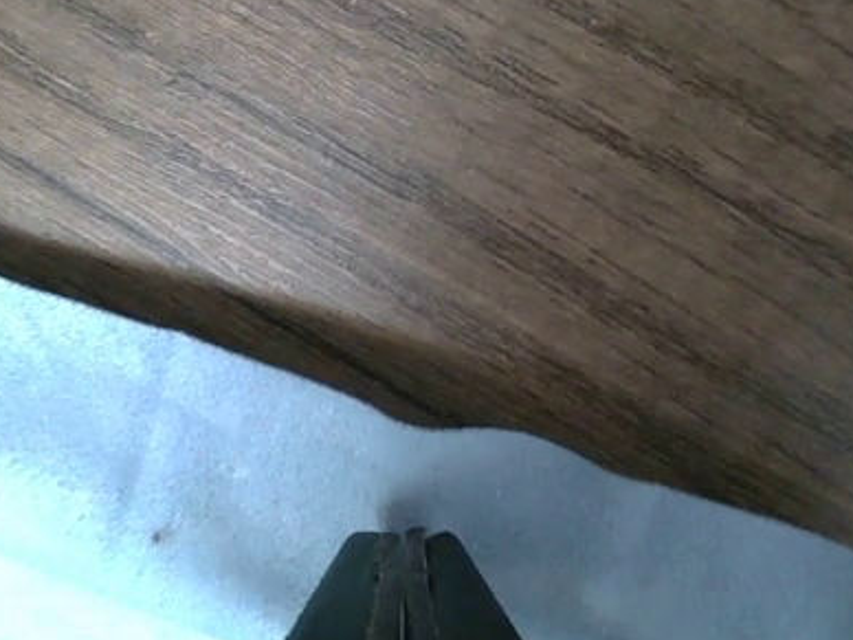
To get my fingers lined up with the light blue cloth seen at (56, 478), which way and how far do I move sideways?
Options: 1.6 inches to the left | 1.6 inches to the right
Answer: 1.6 inches to the left
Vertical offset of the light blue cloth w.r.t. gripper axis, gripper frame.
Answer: 0.3 inches up
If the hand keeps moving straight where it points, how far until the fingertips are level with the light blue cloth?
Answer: 0.3 inches
